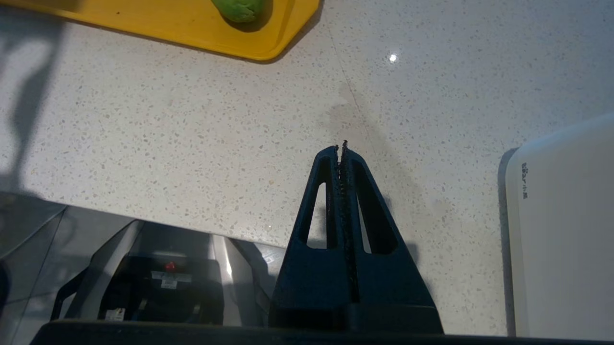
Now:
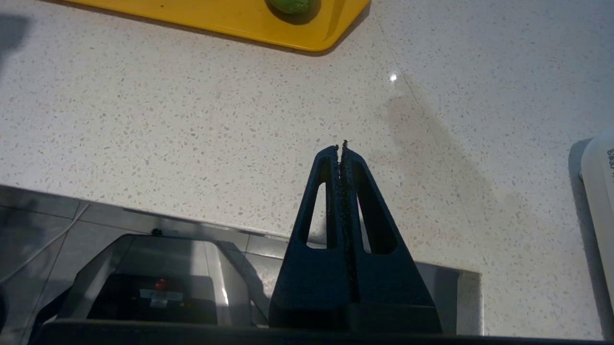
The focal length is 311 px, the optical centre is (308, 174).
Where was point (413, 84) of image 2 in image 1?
[357, 91]
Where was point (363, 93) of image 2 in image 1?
[307, 101]
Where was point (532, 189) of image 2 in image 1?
[461, 195]
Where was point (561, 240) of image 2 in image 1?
[482, 242]
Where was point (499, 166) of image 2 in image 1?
[431, 173]
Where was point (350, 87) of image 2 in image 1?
[295, 95]
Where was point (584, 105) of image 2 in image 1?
[521, 114]
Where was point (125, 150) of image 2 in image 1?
[83, 154]
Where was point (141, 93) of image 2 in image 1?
[98, 100]
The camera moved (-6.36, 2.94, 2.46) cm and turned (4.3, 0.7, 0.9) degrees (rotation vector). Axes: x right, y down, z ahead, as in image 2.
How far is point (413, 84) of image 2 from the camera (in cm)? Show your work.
Same point in image 1: (357, 91)
Lens distortion: small
With the camera's turn undone = (357, 91) rotated by (-4.3, -0.7, -0.9) degrees = (351, 115)
Disparity in x = 351 - 413 = -62 px
Pixels from centre = 351 - 308 = 43 px
Depth = (focal length * move right - pixels from centre * move ahead) / disparity = (311 * (-6.36) - 43 * 2.46) / (-62) = (-1977.96 - 105.78) / (-62) = -2083.74 / (-62) = 33.6 cm
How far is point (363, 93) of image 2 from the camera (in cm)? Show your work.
Same point in image 1: (307, 101)
Lens distortion: small
With the camera's turn undone = (307, 101) rotated by (-4.3, -0.7, -0.9) degrees = (302, 125)
Disparity in x = 302 - 363 = -61 px
Pixels from centre = 302 - 308 = -6 px
Depth = (focal length * move right - pixels from centre * move ahead) / disparity = (311 * (-6.36) - (-6) * 2.46) / (-61) = (-1977.96 - (-14.76)) / (-61) = -1963.2 / (-61) = 32.2 cm
